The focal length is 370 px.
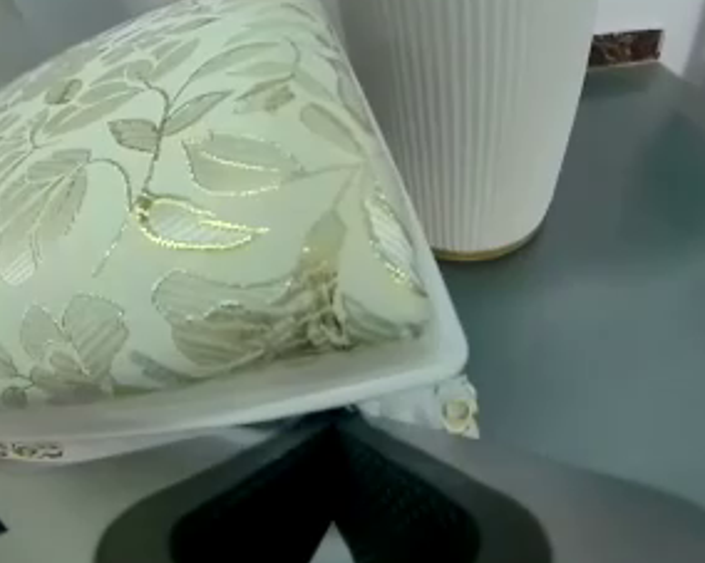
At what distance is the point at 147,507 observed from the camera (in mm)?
61

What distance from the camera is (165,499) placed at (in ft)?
0.211

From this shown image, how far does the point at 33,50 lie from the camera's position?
32.0 centimetres

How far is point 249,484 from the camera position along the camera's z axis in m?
0.078

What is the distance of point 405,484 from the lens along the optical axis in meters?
0.082

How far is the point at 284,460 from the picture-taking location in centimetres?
9.0

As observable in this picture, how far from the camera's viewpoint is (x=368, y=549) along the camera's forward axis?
0.335 feet

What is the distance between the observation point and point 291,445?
0.093 meters
